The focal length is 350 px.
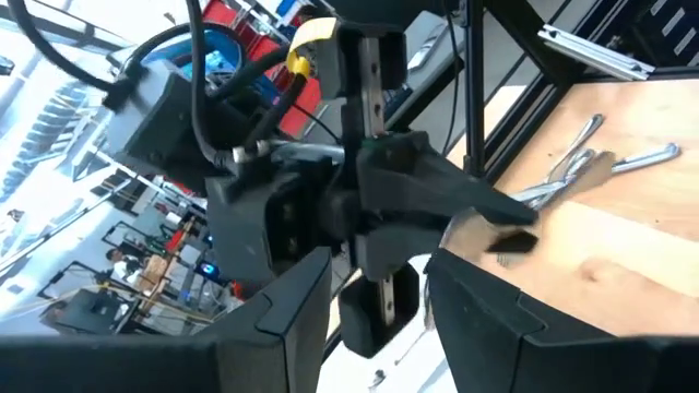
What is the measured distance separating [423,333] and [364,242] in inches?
13.76

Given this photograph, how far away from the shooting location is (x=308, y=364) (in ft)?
0.240

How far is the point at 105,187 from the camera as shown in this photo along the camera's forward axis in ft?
13.850

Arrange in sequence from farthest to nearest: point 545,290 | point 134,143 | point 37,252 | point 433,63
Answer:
point 37,252
point 433,63
point 545,290
point 134,143

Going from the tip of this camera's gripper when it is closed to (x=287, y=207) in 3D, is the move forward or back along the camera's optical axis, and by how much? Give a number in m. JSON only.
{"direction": "forward", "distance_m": 0.063}

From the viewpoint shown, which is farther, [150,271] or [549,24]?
[150,271]

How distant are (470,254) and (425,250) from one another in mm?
28

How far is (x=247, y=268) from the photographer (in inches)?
6.63

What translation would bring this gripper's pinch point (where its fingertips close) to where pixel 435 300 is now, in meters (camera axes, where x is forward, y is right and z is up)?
(-0.012, 0.013, -0.009)

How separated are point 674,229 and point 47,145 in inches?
200.56

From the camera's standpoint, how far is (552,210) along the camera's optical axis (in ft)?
1.498

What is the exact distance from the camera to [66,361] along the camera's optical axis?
35mm

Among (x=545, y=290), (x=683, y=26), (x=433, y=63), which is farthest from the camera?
(x=433, y=63)

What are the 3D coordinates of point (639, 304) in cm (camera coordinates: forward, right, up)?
(32.1, 26.4, -9.6)

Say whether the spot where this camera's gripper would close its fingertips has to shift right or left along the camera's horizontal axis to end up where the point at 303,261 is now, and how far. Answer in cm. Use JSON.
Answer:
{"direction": "left", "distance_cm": 2.3}

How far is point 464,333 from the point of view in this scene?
7.9cm

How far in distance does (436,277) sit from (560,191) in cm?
44.4

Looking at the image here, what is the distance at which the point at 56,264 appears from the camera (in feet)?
12.329

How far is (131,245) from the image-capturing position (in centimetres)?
422.0

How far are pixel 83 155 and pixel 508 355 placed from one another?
16.900ft

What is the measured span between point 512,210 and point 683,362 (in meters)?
0.125

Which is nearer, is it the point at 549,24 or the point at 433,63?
the point at 549,24

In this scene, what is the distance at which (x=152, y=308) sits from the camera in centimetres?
398.8

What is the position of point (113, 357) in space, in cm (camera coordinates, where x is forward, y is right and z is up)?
(3.5, -2.4, -1.6)

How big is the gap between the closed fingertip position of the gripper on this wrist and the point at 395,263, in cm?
8.3

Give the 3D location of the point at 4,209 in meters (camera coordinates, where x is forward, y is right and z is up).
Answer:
(3.664, -3.631, -0.096)

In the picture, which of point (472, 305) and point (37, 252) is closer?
point (472, 305)
